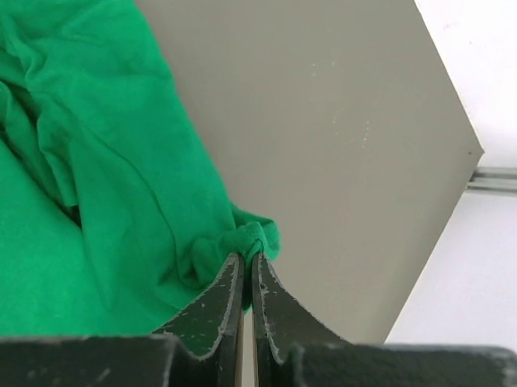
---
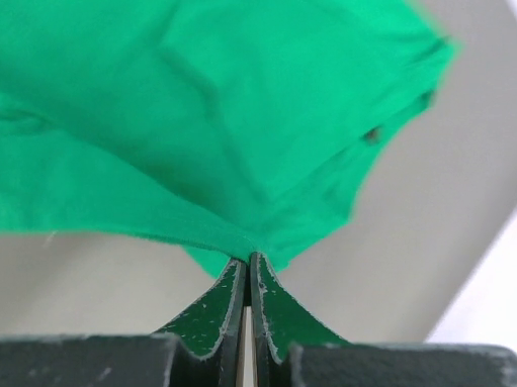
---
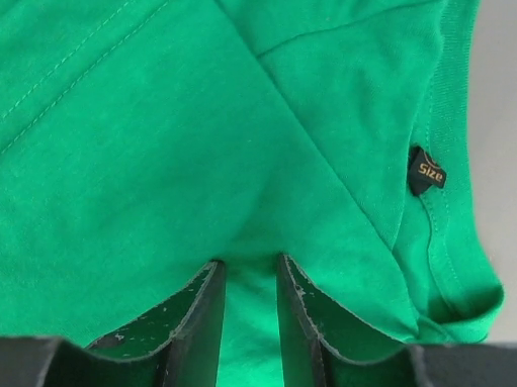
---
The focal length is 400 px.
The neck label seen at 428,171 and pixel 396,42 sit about 5 cm from each other.
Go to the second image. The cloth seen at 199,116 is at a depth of 30 cm.
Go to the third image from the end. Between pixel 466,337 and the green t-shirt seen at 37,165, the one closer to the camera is the green t-shirt seen at 37,165.
